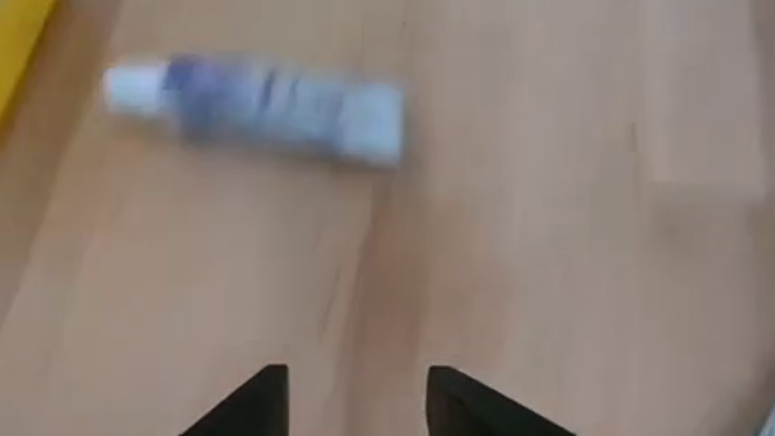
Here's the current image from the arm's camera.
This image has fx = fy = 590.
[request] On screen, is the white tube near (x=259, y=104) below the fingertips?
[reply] No
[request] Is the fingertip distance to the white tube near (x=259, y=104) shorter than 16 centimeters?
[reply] Yes
